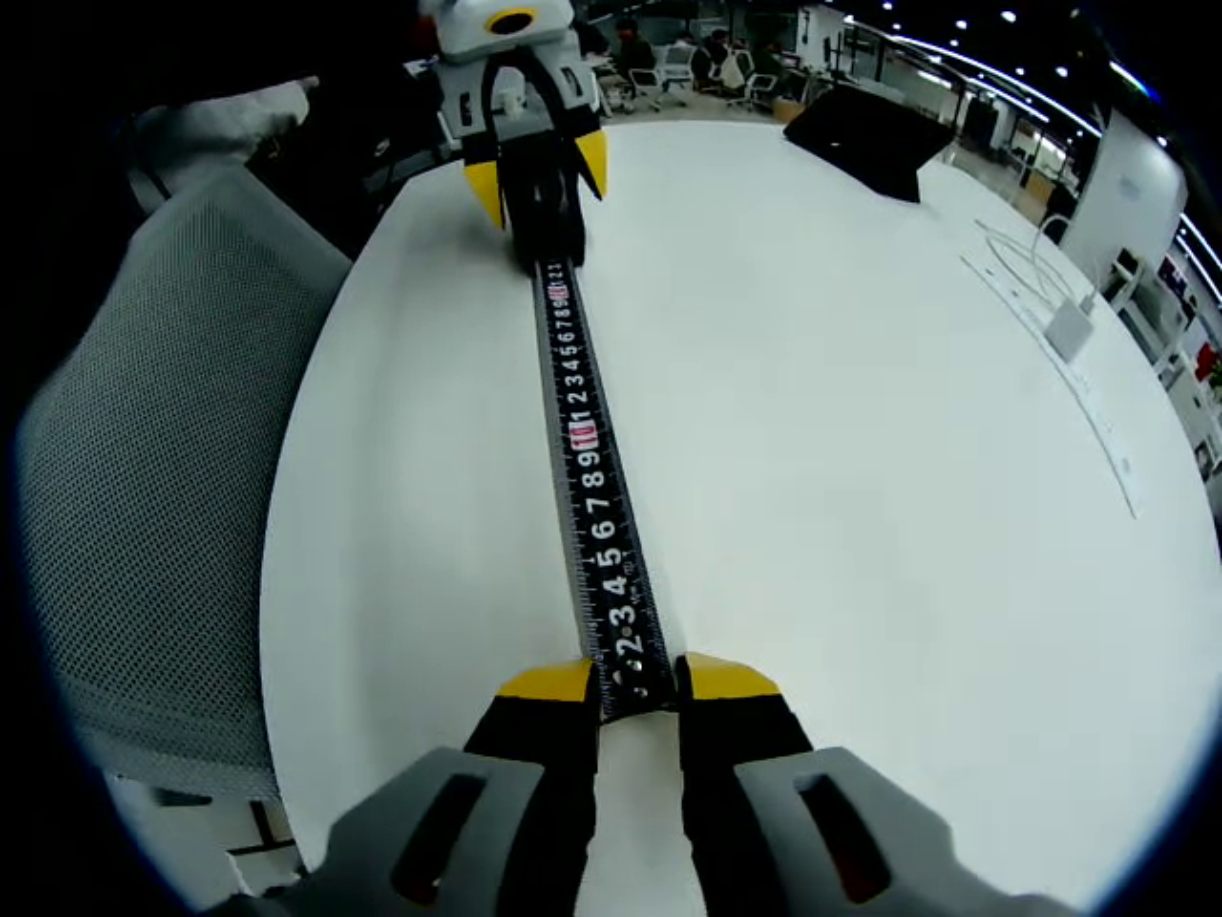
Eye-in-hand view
Q: Work out how far the black tape measure is from the camera's viewpoint. A rough figure will do. Write numbers in words.
A: Thirteen centimetres
Q: teleop here, will the black tape measure fit between the pads at 6 centimetres open? (Y/N)
A: Y
